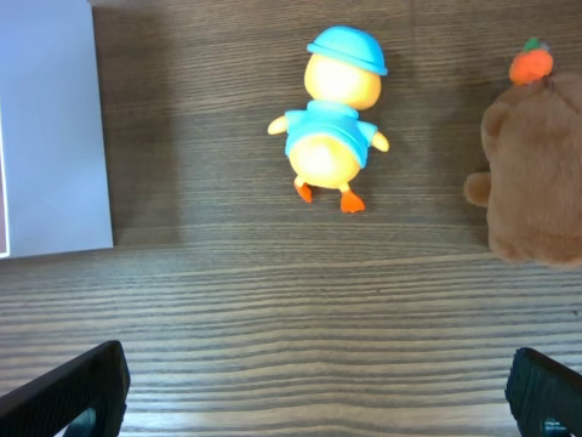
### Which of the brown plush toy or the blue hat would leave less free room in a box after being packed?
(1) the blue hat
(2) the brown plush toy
(2)

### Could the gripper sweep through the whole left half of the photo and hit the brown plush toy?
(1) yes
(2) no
(2)

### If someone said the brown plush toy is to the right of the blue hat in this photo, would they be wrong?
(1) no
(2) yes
(1)

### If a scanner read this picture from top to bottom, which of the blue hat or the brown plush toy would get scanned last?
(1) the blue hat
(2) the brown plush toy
(2)

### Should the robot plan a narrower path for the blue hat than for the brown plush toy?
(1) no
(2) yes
(2)

